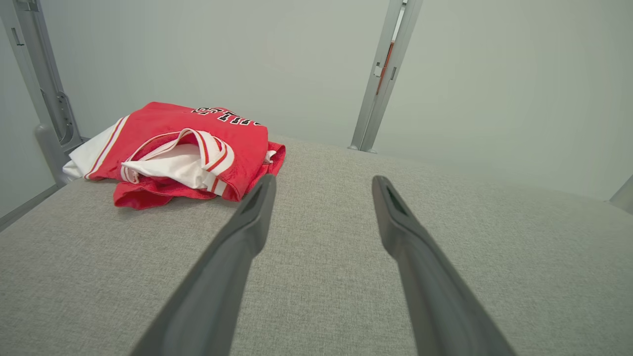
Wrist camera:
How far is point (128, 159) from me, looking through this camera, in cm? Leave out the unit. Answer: 27.1
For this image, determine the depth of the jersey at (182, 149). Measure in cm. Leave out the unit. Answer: 27.9
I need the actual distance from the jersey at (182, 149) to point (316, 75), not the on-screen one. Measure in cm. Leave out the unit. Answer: 50.5
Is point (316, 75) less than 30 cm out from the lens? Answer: nope
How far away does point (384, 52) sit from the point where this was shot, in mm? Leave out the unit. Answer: 647
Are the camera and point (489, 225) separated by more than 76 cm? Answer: nope
